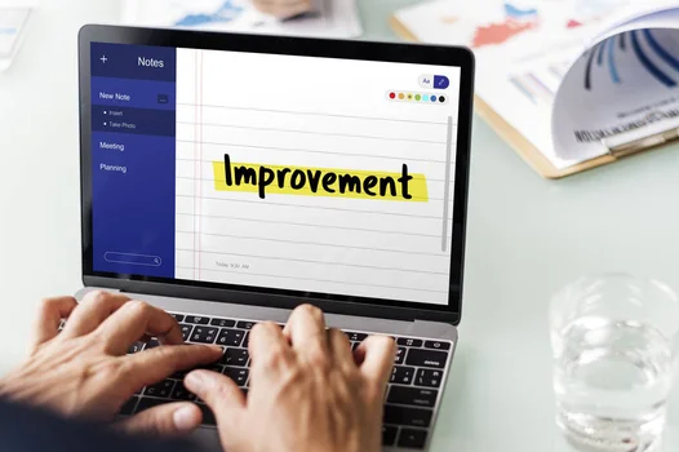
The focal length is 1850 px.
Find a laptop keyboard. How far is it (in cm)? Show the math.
Pixel: (235, 366)
Endpoints: (129, 353), (436, 389)
Apparent size = √((436 - 129)² + (389 - 353)²) = 309 px
Physical size ≈ 20.7 cm
Depth = focal length × physical size / apparent size = 1850 × 20.7 / 309 = 123.9 cm
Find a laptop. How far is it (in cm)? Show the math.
Pixel: (283, 200)
Endpoints: (81, 57), (453, 324)
Apparent size = √((453 - 81)² + (324 - 57)²) = 458 px
Physical size ≈ 31.8 cm
Depth = focal length × physical size / apparent size = 1850 × 31.8 / 458 = 128.4 cm
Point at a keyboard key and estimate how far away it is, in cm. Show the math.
Pixel: (412, 397)
Endpoints: (389, 394), (435, 399)
Apparent size = √((435 - 389)² + (399 - 394)²) = 46 px
Physical size ≈ 3.1 cm
Depth = focal length × physical size / apparent size = 1850 × 3.1 / 46 = 124.7 cm
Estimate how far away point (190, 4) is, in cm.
160.5
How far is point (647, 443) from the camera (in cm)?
119.4
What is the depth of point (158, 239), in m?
1.31
